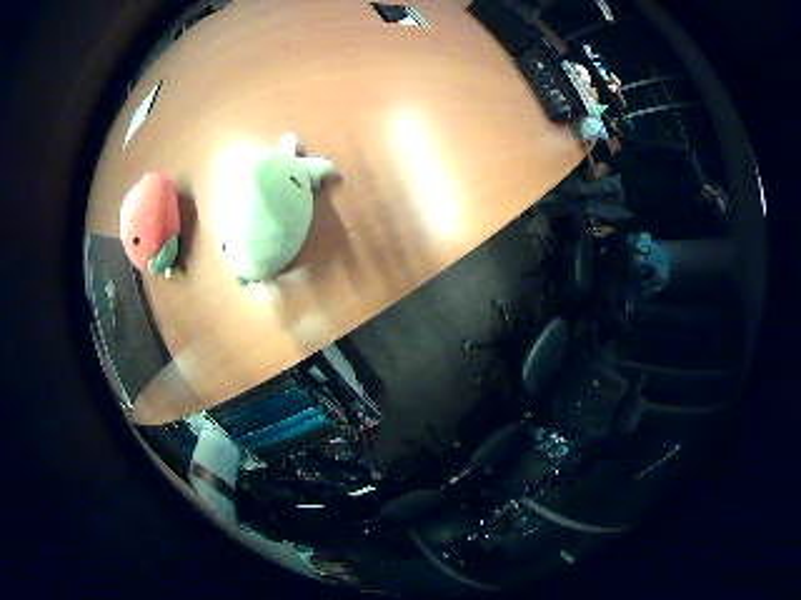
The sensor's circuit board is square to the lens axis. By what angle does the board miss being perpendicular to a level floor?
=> 66 degrees
